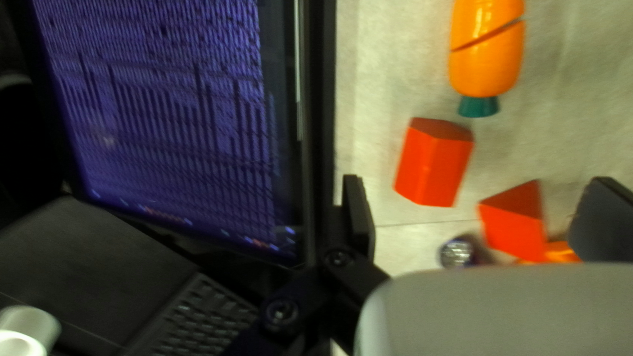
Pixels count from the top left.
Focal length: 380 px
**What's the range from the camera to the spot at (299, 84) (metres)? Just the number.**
0.19

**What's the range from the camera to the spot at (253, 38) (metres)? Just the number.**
0.19

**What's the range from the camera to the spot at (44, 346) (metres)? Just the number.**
0.47

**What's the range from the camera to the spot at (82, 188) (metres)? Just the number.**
0.31

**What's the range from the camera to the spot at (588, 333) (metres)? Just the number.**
0.07

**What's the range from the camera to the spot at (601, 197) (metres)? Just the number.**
0.14

